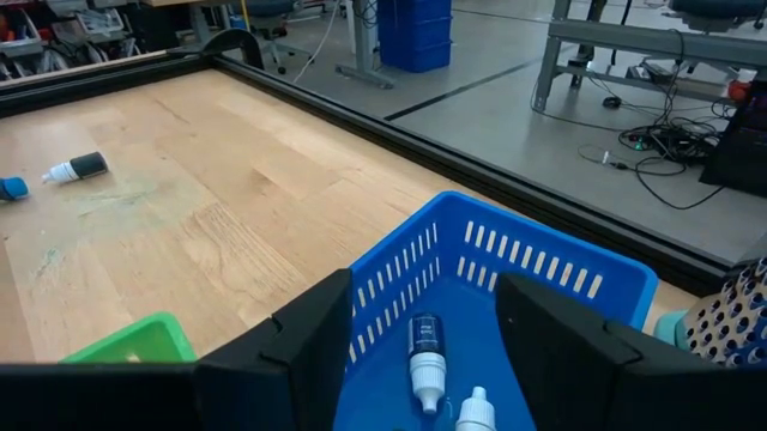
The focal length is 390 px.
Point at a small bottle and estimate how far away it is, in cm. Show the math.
Location: (424, 325)
Opposite edges: (409, 364), (445, 362)
Apparent size = √((445 - 409)² + (364 - 362)²) = 36 px
Actual size ≈ 1.7 cm
Depth = focal length · actual size / apparent size = 390 · 1.7 / 36 = 18.4 cm
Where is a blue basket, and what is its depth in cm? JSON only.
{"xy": [429, 269], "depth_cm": 23.2}
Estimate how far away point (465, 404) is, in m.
0.173
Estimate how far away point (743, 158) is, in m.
1.760
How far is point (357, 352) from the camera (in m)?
0.197
